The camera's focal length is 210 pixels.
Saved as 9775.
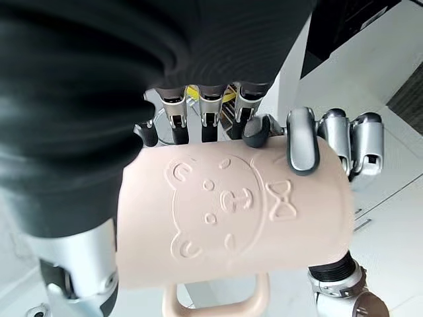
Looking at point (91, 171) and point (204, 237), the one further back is point (204, 237).
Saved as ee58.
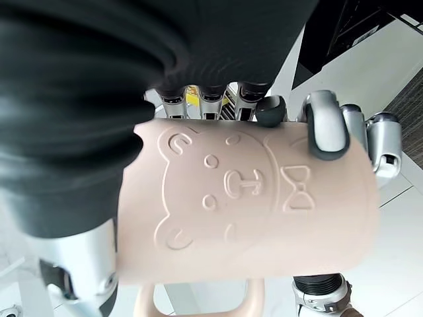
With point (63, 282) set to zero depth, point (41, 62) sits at -1 inch.
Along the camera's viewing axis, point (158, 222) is 4 inches out.
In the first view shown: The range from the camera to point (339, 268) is 10 inches.
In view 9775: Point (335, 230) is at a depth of 4 inches.
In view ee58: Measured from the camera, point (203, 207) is 4 inches away.
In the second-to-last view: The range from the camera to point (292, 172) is 4 inches.
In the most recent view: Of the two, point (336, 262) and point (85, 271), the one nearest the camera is point (85, 271).
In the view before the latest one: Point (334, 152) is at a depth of 4 inches.
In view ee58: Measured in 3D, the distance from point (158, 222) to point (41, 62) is 3 inches.
